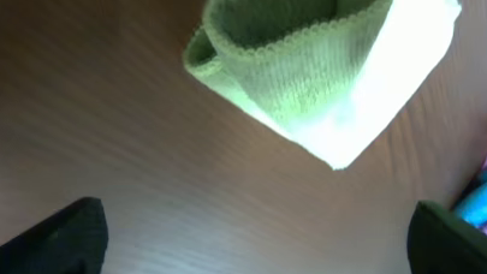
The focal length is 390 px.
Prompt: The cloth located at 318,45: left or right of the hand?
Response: Easy: right.

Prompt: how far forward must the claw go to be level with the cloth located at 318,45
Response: 3.9 cm.

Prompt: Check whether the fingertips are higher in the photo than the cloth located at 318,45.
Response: No.

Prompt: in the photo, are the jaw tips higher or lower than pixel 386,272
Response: In the photo, the jaw tips appear higher than pixel 386,272.

